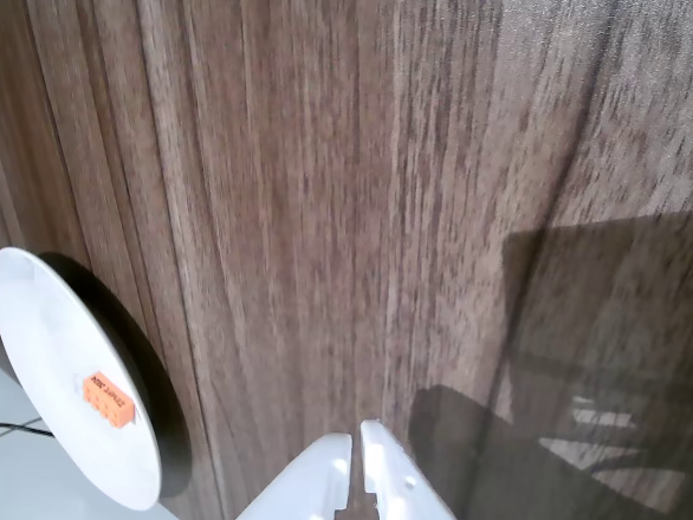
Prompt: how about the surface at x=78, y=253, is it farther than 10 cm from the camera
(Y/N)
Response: Y

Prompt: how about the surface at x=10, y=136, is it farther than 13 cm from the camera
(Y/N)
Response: Y

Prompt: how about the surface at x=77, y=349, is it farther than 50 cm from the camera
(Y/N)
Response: N

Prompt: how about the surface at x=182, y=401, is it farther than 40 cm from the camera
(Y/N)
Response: N

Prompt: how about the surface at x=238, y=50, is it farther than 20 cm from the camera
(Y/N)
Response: N

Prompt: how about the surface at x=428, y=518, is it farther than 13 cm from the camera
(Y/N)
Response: N

